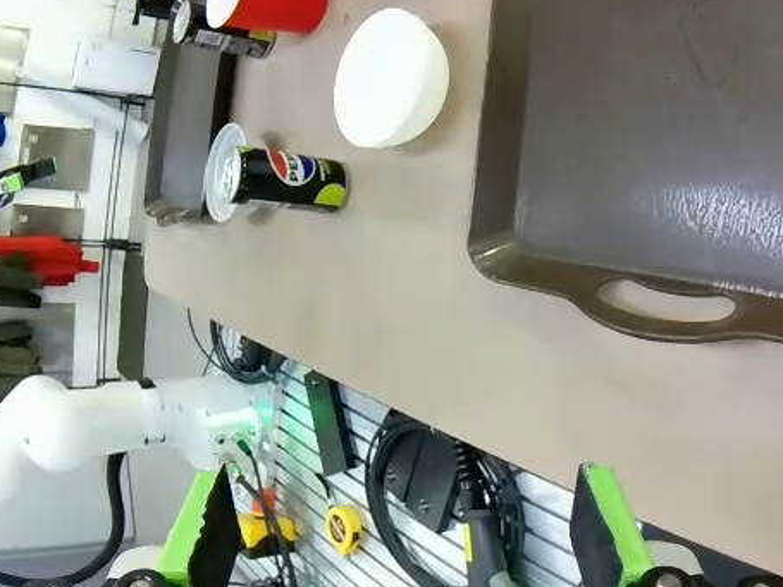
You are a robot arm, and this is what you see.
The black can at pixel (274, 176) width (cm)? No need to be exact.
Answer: ~4 cm
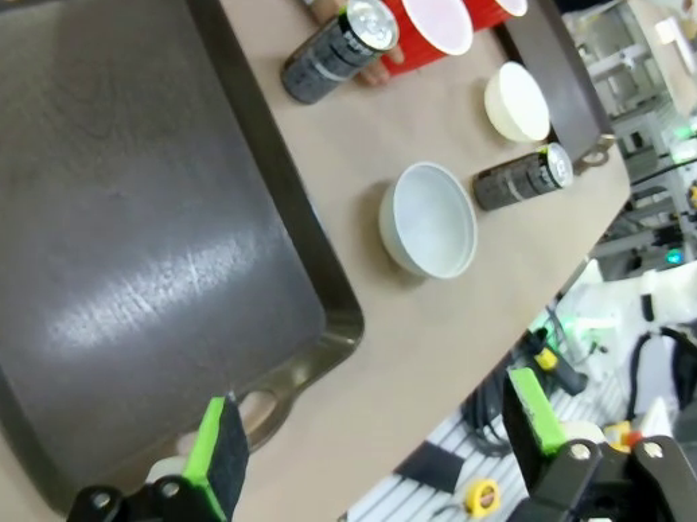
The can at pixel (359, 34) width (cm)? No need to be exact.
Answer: ~5 cm
